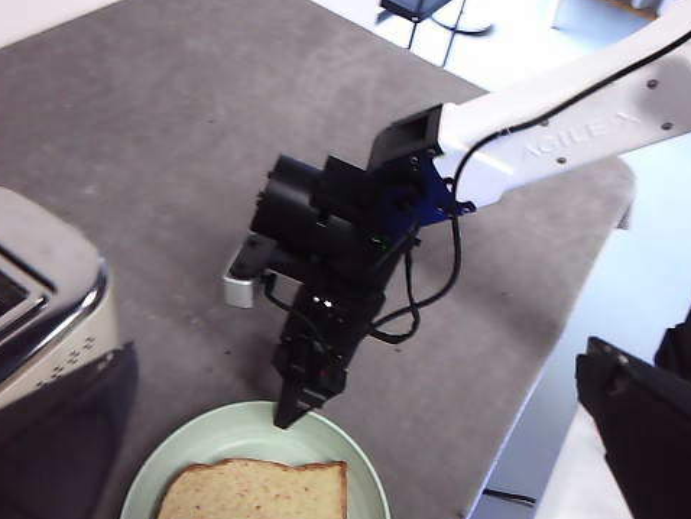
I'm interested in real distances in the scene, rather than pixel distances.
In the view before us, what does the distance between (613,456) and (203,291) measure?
24.01 inches

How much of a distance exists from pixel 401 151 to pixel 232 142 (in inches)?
17.72

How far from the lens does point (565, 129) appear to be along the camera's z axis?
0.392 m

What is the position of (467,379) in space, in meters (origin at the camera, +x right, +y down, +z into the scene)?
(0.121, 0.118, 0.652)

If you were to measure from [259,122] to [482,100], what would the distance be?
49.7 centimetres

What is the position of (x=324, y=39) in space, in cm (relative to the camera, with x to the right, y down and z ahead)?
(-3.3, -35.0, 103.3)

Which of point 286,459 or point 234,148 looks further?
point 234,148

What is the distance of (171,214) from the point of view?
0.730 meters

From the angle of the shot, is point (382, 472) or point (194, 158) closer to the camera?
point (382, 472)

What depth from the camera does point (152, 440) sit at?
0.097 metres

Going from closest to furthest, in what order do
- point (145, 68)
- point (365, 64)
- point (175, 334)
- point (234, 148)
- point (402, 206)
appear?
point (402, 206) → point (175, 334) → point (234, 148) → point (145, 68) → point (365, 64)

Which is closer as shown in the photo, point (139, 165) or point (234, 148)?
point (139, 165)

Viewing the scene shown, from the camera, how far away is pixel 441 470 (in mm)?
584

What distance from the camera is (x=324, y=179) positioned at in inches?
17.77

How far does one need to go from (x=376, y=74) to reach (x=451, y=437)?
23.25 inches

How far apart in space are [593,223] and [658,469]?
0.808 metres

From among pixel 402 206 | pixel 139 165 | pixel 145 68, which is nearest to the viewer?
pixel 402 206

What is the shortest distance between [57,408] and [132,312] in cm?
58.0

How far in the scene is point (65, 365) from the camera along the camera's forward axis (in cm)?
42.7

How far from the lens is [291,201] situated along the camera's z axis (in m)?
0.448

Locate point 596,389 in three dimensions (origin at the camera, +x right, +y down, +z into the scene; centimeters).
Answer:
(4.0, 2.1, 10.5)

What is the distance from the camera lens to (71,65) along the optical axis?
875mm

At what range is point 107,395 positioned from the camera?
9.5 centimetres
